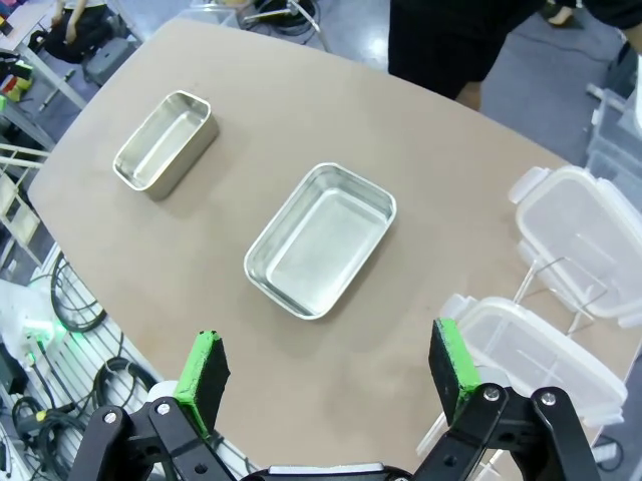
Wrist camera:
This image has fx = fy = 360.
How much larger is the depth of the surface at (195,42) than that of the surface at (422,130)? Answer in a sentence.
How much farther the surface at (195,42) is than the surface at (422,130) from the camera: 19.1 cm.
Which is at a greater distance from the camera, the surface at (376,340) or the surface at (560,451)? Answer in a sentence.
Of the surface at (376,340) and the surface at (560,451), the camera is farther from the surface at (376,340).
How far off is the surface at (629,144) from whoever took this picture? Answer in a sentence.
The surface at (629,144) sits 120.8 cm from the camera.
